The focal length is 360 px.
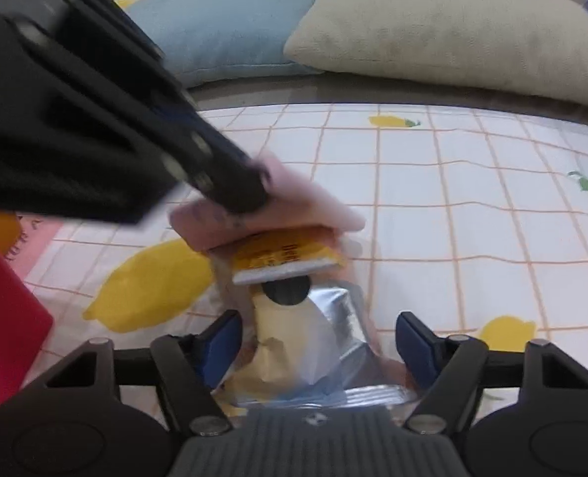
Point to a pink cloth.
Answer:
[290, 208]

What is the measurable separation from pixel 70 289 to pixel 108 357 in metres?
0.19

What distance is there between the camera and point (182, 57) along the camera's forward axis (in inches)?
16.49

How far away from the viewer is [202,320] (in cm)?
20.0

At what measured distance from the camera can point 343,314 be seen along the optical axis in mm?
131

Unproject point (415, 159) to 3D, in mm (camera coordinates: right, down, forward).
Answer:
(95, -62, 277)

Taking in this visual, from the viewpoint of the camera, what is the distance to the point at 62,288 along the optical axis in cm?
23.5

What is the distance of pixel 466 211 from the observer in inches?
9.00

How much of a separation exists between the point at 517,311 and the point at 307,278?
121 millimetres

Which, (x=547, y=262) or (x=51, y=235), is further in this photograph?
(x=51, y=235)

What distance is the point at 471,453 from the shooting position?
0.150 feet

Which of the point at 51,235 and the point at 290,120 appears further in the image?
the point at 290,120

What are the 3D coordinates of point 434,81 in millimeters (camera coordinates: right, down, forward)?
(148, -168, 351)

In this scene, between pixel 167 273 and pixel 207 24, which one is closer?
pixel 167 273

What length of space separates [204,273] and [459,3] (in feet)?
1.23

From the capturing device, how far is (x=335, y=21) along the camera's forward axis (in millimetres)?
347

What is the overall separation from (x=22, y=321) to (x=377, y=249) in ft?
0.76

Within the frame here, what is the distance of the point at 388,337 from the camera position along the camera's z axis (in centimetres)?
17.5
